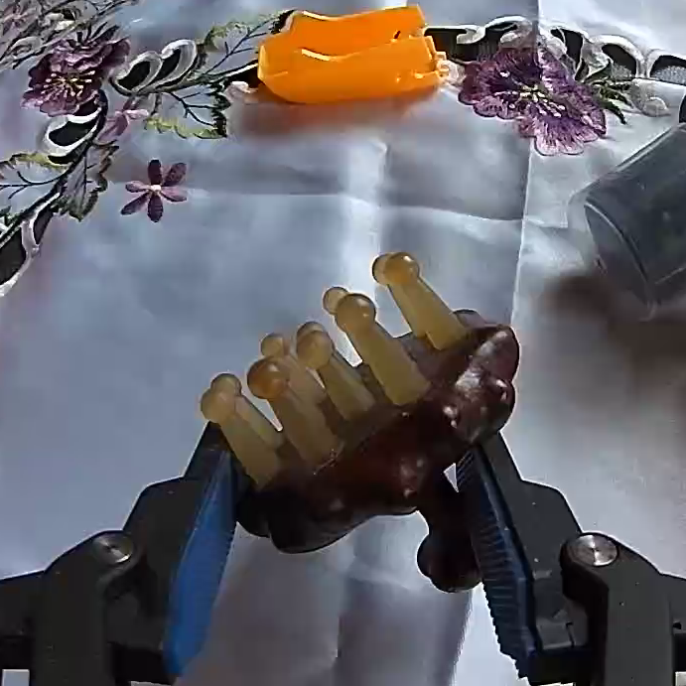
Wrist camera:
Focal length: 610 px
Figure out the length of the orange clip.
2.7 inches
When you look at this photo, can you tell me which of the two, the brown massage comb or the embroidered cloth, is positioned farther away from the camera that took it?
The embroidered cloth
